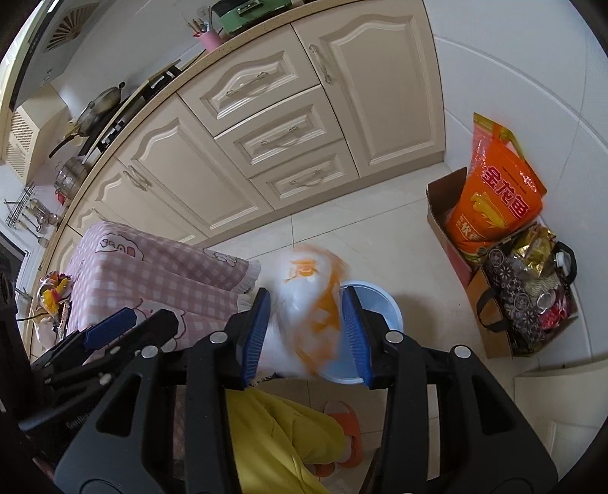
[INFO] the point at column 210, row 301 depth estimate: 35 centimeters
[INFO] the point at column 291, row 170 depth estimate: 88 centimeters
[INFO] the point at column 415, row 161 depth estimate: 90 centimeters
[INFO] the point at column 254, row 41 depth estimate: 48 centimeters
